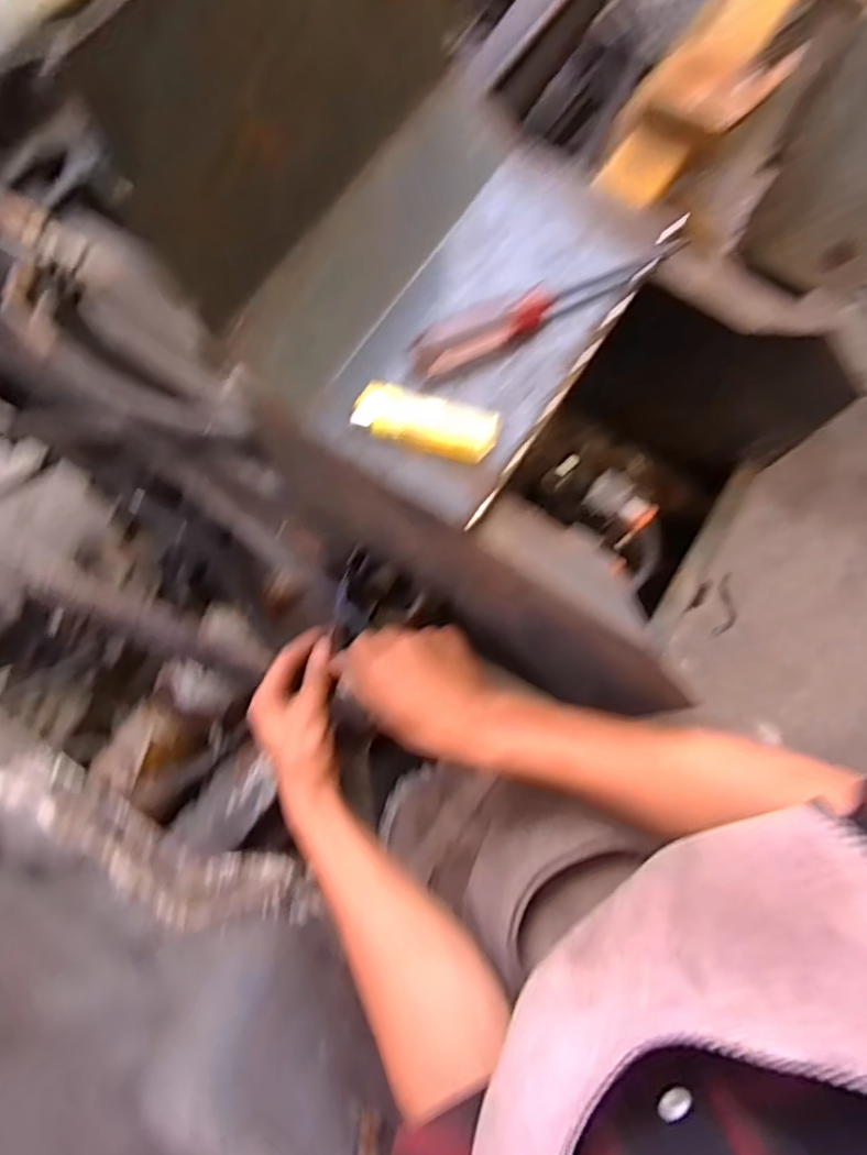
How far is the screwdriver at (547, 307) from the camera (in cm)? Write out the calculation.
Opposite edges: (408, 359), (679, 246)
Actual size across the view ≈ 18.0 cm
Size in pixels = √((679 − 408)² + (359 − 246)²) = 294 px
Focal length ≈ 630 px
Distance from the camera = focal length × actual size ÷ size in pixels = 630 × 18.0 ÷ 294 = 38.6 cm
